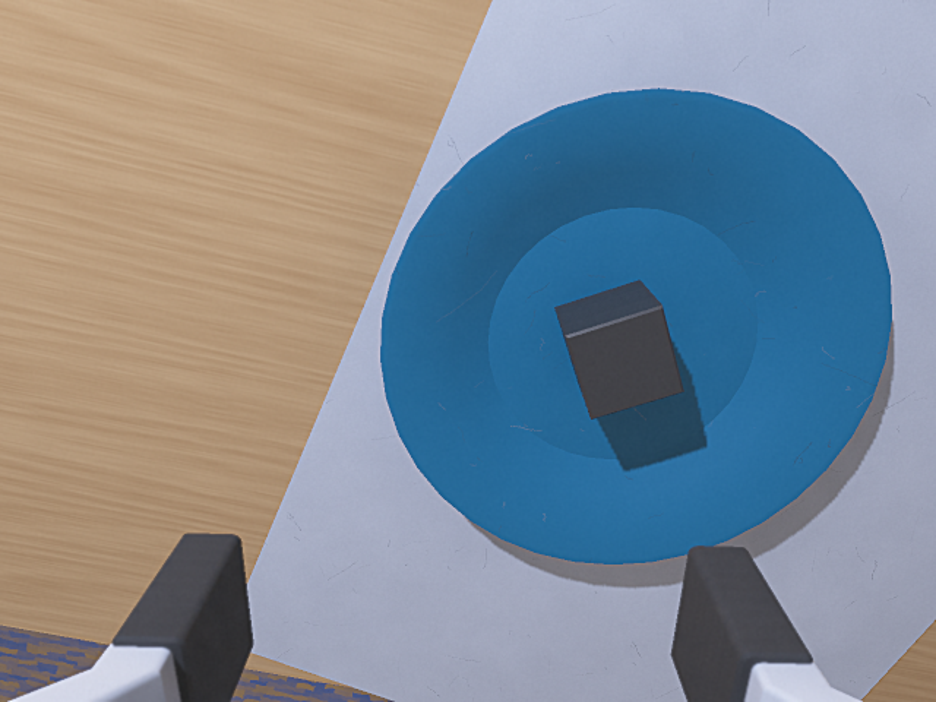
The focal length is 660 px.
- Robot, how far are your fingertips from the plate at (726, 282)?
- 17.6 centimeters.
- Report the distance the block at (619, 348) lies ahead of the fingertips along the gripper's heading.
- 11.3 centimeters.
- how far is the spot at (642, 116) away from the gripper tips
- 16.2 centimeters.
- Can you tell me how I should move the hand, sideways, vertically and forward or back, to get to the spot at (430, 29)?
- Left by 1.3 centimeters / up by 10.4 centimeters / forward by 15.0 centimeters.
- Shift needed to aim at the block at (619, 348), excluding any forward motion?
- Right by 5.0 centimeters / up by 0.5 centimeters.
